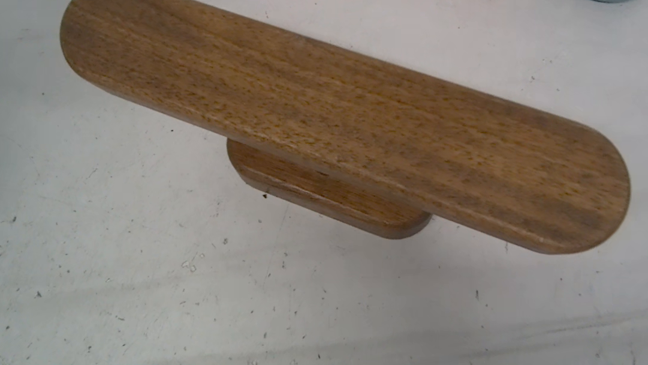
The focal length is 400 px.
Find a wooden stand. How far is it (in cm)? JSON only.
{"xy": [343, 111], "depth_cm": 17.1}
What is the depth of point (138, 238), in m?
0.24
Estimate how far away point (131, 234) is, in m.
0.24
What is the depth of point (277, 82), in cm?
17.6
